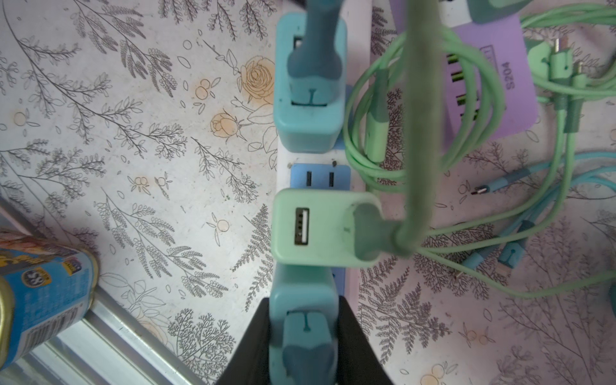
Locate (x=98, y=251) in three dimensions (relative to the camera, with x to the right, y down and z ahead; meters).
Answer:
(-0.147, 0.043, 0.155)

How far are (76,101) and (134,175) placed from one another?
0.208 ft

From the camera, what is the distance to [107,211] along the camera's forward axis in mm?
154

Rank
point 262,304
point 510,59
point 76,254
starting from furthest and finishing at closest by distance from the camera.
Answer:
1. point 76,254
2. point 510,59
3. point 262,304

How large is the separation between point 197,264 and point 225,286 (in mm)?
25

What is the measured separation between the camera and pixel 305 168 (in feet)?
0.396

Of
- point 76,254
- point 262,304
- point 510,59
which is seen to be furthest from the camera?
point 76,254

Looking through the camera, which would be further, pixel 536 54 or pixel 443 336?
pixel 443 336

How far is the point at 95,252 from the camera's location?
0.155 metres

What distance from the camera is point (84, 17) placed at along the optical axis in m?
0.151

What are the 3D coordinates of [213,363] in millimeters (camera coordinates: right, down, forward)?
(-65, 119, 156)

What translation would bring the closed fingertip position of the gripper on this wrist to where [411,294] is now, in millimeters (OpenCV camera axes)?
(77, 21, 59)

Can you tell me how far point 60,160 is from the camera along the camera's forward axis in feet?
0.505

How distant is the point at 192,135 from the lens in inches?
5.99

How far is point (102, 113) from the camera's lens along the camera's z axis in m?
0.153

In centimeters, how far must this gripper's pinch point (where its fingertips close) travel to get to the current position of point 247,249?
7.2

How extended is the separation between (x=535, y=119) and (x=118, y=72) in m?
0.264

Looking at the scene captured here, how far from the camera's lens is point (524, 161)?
0.492ft

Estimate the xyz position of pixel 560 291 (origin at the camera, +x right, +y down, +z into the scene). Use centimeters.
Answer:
(17.8, 6.8, 15.0)

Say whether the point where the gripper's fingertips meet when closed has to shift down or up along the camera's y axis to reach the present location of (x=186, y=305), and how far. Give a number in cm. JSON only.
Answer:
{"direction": "down", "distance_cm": 2.9}

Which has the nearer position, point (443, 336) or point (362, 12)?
point (362, 12)

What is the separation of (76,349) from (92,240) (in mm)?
76

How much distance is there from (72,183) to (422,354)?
0.275 metres

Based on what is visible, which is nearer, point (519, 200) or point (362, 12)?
point (362, 12)

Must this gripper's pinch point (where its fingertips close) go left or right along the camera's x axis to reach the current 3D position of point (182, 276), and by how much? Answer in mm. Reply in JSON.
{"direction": "left", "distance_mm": 86}

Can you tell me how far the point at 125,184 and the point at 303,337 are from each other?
0.161 metres

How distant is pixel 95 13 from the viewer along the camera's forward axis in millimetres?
151
